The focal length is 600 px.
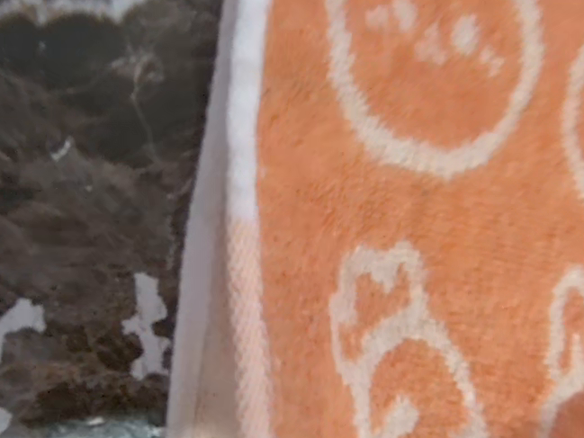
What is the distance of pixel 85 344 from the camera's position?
0.380ft

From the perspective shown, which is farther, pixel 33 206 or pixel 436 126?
pixel 436 126

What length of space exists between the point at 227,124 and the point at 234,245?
2.1 centimetres

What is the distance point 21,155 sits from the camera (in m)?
0.11

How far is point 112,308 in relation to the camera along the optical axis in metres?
0.12

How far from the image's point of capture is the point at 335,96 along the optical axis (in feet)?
0.41

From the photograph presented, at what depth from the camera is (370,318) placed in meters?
0.13

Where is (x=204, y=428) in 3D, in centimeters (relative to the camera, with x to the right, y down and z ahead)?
(-1.9, 4.2, 12.5)

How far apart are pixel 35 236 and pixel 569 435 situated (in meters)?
0.13

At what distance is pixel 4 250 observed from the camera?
0.11 meters

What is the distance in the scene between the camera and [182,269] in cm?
12.1

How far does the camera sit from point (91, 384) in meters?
0.12

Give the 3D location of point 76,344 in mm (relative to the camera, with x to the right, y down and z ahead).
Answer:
(-43, 23, 115)

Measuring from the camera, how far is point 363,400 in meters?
0.13

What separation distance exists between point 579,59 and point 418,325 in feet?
0.21

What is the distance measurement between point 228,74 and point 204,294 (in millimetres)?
40

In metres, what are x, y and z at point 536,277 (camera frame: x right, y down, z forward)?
(0.056, 0.014, 0.143)

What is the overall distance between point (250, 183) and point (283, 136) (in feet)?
0.04

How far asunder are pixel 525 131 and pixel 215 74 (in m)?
0.07
